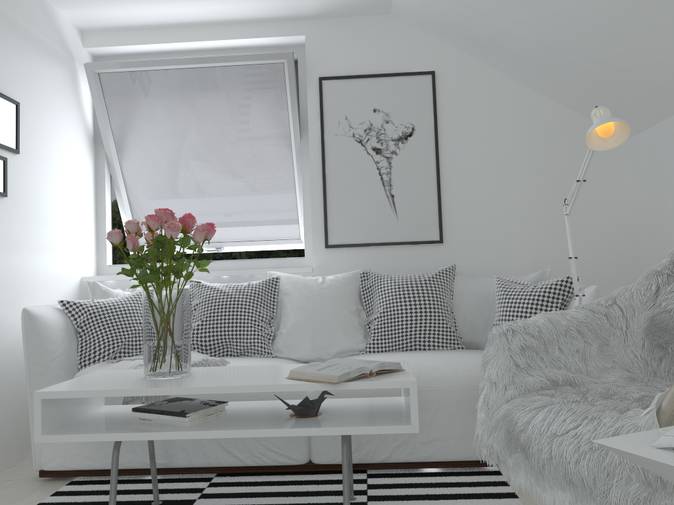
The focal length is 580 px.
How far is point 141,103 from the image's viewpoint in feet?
12.2

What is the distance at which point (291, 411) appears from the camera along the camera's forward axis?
2.04 m

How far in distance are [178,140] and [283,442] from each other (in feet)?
7.23

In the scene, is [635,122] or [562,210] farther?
[562,210]

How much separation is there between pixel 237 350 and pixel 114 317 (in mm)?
631

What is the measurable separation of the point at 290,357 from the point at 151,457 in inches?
36.2

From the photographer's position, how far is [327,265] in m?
3.59

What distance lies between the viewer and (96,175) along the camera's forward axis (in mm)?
3836

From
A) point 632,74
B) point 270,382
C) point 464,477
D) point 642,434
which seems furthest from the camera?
point 632,74

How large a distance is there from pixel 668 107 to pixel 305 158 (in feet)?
6.77

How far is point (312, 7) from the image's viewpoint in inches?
139

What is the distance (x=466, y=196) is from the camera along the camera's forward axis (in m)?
3.58

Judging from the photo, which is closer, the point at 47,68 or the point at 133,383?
the point at 133,383

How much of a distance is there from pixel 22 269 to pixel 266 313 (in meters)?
1.26

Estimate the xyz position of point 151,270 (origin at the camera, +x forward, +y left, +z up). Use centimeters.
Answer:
(208, 66, -6)

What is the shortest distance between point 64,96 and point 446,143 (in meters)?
2.31

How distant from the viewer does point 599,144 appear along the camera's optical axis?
6.42 ft

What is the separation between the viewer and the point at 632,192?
11.5ft

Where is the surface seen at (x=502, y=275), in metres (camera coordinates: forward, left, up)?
(3.54, -1.00, -0.14)

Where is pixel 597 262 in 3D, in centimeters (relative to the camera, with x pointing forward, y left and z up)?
(352, -157, -6)

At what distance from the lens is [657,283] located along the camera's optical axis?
191 cm

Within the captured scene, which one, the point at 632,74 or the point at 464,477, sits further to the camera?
the point at 632,74

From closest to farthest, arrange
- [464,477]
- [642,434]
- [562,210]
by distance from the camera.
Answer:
1. [642,434]
2. [464,477]
3. [562,210]
